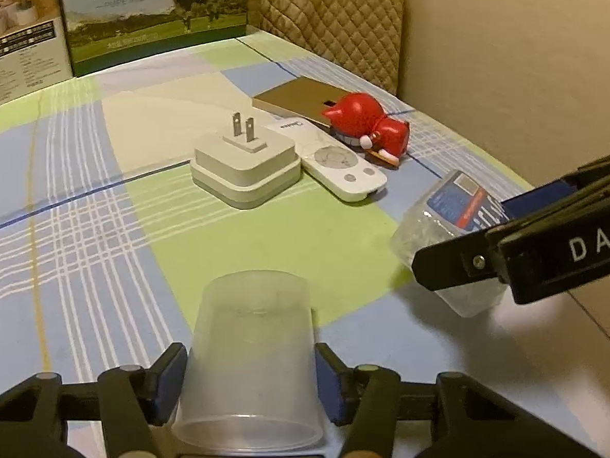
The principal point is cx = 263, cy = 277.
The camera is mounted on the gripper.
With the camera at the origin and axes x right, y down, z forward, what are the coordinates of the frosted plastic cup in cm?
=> (-0.1, 4.4, 12.2)
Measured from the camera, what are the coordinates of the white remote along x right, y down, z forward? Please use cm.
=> (5.8, -6.4, 25.9)
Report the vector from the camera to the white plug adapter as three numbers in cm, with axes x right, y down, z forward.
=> (-0.3, -5.6, 23.6)
